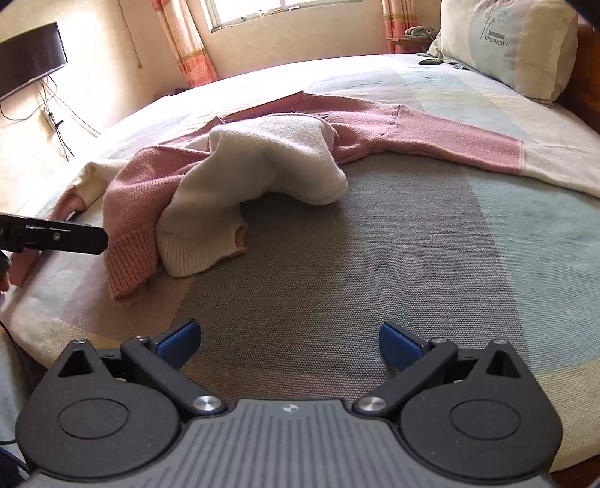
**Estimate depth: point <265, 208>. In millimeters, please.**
Approx. 259 millimeters.

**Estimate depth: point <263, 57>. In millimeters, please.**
Approx. 2026 millimeters.

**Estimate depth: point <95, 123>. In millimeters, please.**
Approx. 1599 millimeters.

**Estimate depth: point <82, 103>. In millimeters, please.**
Approx. 1431 millimeters.

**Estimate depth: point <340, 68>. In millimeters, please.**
Approx. 823 millimeters.

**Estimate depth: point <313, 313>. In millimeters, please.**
Approx. 171 millimeters.

